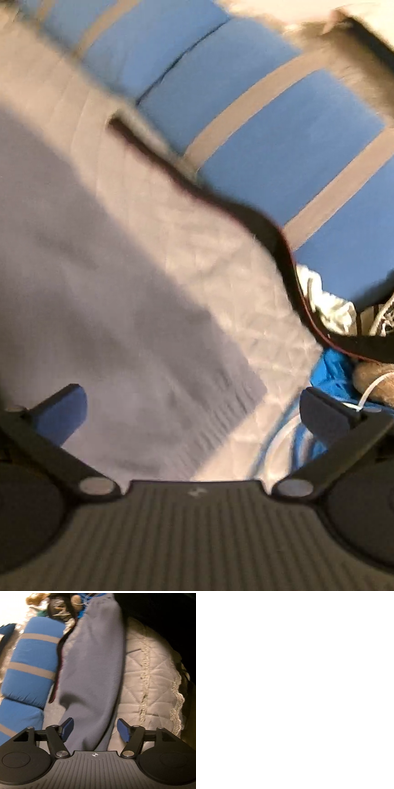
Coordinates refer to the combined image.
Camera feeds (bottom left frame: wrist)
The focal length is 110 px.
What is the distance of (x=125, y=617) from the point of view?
240 mm

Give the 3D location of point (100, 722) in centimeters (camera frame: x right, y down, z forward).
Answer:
(0.4, 5.2, 18.0)

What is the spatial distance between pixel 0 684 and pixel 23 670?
25.1 cm

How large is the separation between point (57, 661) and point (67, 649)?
0.116m

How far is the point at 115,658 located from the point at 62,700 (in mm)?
174

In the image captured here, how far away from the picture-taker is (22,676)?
1.712 ft

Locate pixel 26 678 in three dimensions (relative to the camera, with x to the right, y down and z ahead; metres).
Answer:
(-0.392, -0.073, 0.530)

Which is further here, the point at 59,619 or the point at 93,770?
the point at 59,619

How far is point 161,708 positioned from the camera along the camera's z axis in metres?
0.157

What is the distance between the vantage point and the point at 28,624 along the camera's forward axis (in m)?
0.559

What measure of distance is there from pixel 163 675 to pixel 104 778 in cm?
18.3

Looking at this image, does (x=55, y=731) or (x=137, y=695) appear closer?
(x=55, y=731)

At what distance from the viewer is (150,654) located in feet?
0.604

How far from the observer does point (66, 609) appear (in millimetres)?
571

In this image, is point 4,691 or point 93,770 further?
point 4,691

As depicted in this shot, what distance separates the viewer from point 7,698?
518 mm

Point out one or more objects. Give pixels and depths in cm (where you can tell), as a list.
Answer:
- quilted bedspread (153, 677): 17.1 cm
- long grey-blue garment (92, 660)

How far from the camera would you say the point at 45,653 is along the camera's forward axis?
0.573 metres
